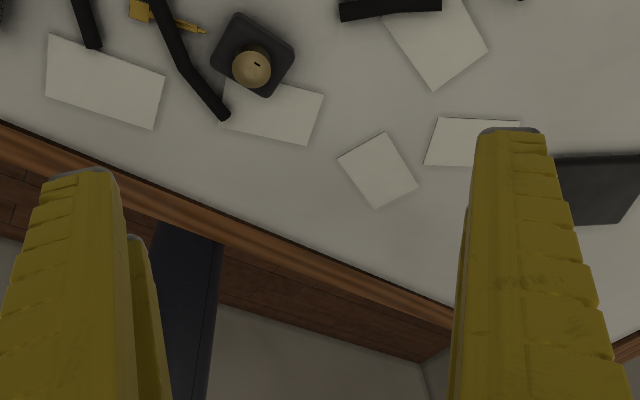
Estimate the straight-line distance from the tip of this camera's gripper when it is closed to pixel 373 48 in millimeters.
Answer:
323

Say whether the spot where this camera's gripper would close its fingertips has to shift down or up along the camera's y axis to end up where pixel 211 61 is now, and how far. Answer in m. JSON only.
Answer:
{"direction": "up", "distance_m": 0.133}

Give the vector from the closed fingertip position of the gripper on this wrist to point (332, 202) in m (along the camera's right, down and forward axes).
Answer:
(0.025, 0.004, 0.411)

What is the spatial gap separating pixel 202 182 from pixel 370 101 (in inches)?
9.35

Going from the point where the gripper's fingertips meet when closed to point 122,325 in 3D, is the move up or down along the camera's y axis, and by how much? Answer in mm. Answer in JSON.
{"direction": "down", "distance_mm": 27}

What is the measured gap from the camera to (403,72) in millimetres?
440

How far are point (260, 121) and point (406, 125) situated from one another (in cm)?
17.8

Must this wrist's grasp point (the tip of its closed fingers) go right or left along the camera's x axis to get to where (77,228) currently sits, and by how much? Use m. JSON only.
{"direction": "left", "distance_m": 0.056}

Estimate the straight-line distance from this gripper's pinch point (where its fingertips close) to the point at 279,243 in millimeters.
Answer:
452

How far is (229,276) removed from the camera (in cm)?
178.3

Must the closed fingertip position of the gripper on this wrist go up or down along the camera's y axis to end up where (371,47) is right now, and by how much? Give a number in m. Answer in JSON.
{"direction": "up", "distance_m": 0.161}

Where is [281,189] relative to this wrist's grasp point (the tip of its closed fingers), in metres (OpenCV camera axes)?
(-0.045, -0.013, 0.387)

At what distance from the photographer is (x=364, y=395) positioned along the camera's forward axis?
206.7 centimetres

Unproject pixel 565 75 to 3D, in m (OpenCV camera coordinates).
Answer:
(0.287, -0.146, 0.461)

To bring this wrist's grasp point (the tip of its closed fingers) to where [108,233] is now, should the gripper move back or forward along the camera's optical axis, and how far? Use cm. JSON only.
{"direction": "back", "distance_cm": 4.4}

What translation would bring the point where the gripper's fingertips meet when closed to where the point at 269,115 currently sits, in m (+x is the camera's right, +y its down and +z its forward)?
(-0.051, -0.097, 0.310)

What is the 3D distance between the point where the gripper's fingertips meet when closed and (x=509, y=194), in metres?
0.073

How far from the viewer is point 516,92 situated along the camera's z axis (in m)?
0.470

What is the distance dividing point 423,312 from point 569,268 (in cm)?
71.8

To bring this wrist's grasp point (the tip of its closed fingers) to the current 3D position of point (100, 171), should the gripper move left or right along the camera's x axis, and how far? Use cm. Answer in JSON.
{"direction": "left", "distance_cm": 6.6}
